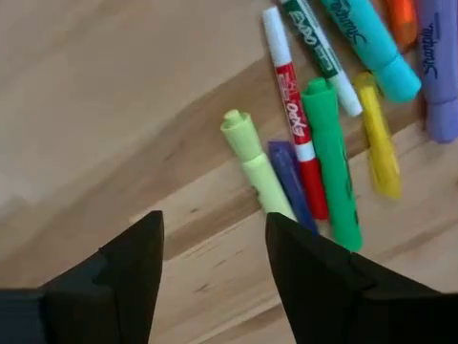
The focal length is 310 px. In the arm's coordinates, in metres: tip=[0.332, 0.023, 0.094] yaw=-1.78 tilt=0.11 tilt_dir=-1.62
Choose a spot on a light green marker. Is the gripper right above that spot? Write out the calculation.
Light green marker: at (238, 127)
Where the gripper would land: (192, 157)
Offset right in the image ≈ 0.025 m
Offset up in the image ≈ 0.022 m
Image right, in the arm's axes = (cos(yaw), sin(yaw)) = (cos(-1.78), sin(-1.78)) = (-0.208, -0.978)
Image up, in the arm's axes = (-sin(yaw), cos(yaw)) = (0.978, -0.208)
Move = offset right × image right + offset up × image up = 0.025 × (-0.208, -0.978) + 0.022 × (0.978, -0.208) = (0.016, -0.029) m
New position = tip + move = (0.332, 0.023) + (0.016, -0.029) = (0.348, -0.006) m
Length of the move = √(0.016² + (-0.029)²) = 0.033 m
Lined up (within 0.02 m)? 0.033 ≥ 0.02, so no
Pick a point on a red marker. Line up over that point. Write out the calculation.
Red marker: at (273, 23)
Where the gripper would land: (192, 157)
Offset right in the image ≈ 0.043 m
Offset up in the image ≈ 0.077 m
Image right, in the arm's axes = (cos(yaw), sin(yaw)) = (cos(-1.78), sin(-1.78)) = (-0.208, -0.978)
Image up, in the arm's axes = (-sin(yaw), cos(yaw)) = (0.978, -0.208)
Move = offset right × image right + offset up × image up = 0.043 × (-0.208, -0.978) + 0.077 × (0.978, -0.208) = (0.066, -0.058) m
New position = tip + move = (0.332, 0.023) + (0.066, -0.058) = (0.398, -0.035) m
Length of the move = √(0.066² + (-0.058)²) = 0.088 m
Lined up before moving (within 0.02 m)? 0.088 ≥ 0.02, so no
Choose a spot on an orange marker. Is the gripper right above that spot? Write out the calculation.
Orange marker: at (403, 14)
Where the gripper would land: (192, 157)
Offset right in the image ≈ 0.115 m
Offset up in the image ≈ 0.082 m
Image right, in the arm's axes = (cos(yaw), sin(yaw)) = (cos(-1.78), sin(-1.78)) = (-0.208, -0.978)
Image up, in the arm's axes = (-sin(yaw), cos(yaw)) = (0.978, -0.208)
Move = offset right × image right + offset up × image up = 0.115 × (-0.208, -0.978) + 0.082 × (0.978, -0.208) = (0.056, -0.130) m
New position = tip + move = (0.332, 0.023) + (0.056, -0.130) = (0.388, -0.107) m
Length of the move = √(0.056² + (-0.130)²) = 0.142 m
Lined up (within 0.02 m)? 0.142 ≥ 0.02, so no
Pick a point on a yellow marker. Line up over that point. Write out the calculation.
Yellow marker: at (384, 162)
Where the gripper would land: (192, 157)
Offset right in the image ≈ 0.124 m
Offset up in the image ≈ -0.004 m
Image right, in the arm's axes = (cos(yaw), sin(yaw)) = (cos(-1.78), sin(-1.78)) = (-0.208, -0.978)
Image up, in the arm's axes = (-sin(yaw), cos(yaw)) = (0.978, -0.208)
Move = offset right × image right + offset up × image up = 0.124 × (-0.208, -0.978) + (-0.004) × (0.978, -0.208) = (-0.030, -0.120) m
New position = tip + move = (0.332, 0.023) + (-0.030, -0.120) = (0.302, -0.097) m
Length of the move = √((-0.030)² + (-0.120)²) = 0.124 m
Lined up before moving (within 0.02 m)? 0.124 ≥ 0.02, so no
